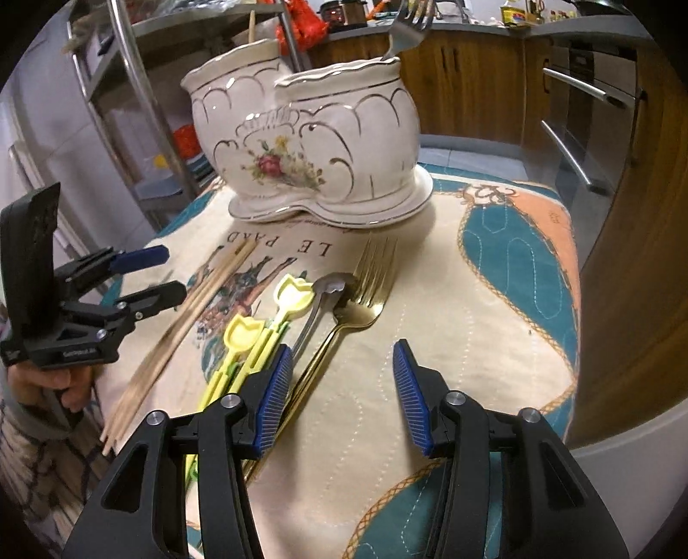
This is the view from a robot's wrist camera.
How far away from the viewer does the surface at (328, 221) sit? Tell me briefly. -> The distance from the camera to the surface at (328, 221) is 0.178 meters.
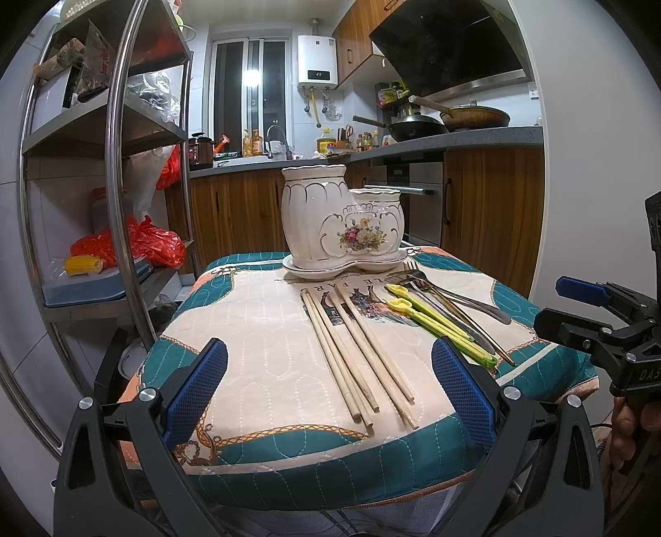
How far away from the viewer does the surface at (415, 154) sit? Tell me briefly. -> The distance from the camera to the surface at (415, 154) is 0.863 meters.
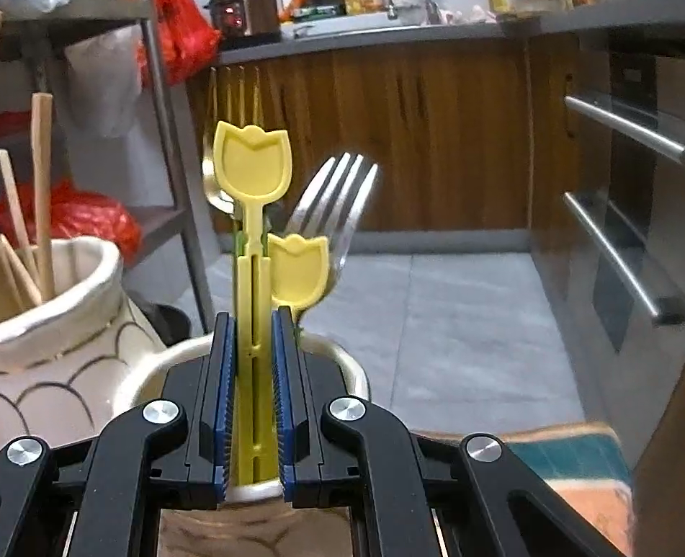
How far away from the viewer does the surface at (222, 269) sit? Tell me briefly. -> The distance from the camera to the surface at (222, 269) is 1.670 meters.
